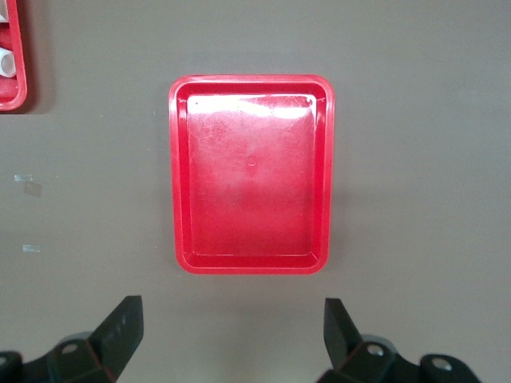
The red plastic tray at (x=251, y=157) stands 31mm high.
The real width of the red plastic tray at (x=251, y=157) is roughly 262mm.
